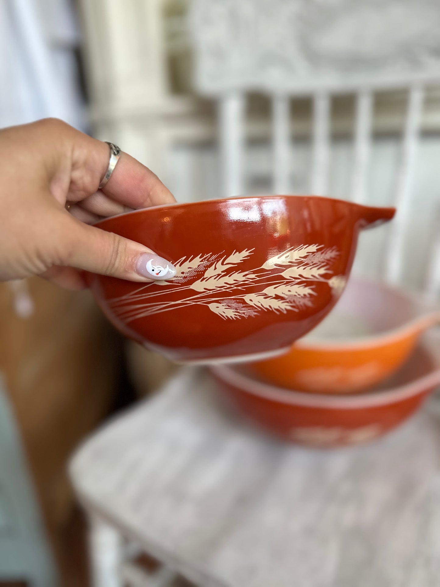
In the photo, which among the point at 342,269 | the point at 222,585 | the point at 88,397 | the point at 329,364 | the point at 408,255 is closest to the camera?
the point at 342,269

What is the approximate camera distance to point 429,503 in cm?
39

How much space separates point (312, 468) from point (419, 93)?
1.50ft

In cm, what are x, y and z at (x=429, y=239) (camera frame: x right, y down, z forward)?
(32, -8, 65)

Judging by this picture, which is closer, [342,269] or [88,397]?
[342,269]

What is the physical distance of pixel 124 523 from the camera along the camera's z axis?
0.39 m

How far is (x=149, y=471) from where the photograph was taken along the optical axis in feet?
1.42

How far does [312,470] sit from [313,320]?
274 millimetres

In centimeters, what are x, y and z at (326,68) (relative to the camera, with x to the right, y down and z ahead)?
(13, -28, 53)

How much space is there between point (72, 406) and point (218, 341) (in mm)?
833

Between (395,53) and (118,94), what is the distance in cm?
46

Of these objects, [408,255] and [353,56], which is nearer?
[353,56]

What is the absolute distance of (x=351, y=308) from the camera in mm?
510

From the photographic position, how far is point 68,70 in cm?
77

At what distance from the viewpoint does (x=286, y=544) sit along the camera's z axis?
0.35 m

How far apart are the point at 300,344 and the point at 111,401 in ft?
2.88

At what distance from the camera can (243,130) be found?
716mm

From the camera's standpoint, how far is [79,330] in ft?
3.15

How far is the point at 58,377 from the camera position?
34.7 inches

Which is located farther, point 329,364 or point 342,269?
point 329,364

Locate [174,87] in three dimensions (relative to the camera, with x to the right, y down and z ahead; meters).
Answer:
(-0.09, -0.39, 0.80)

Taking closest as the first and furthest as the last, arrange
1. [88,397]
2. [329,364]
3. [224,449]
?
[329,364] → [224,449] → [88,397]

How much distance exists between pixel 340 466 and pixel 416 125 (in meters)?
0.44
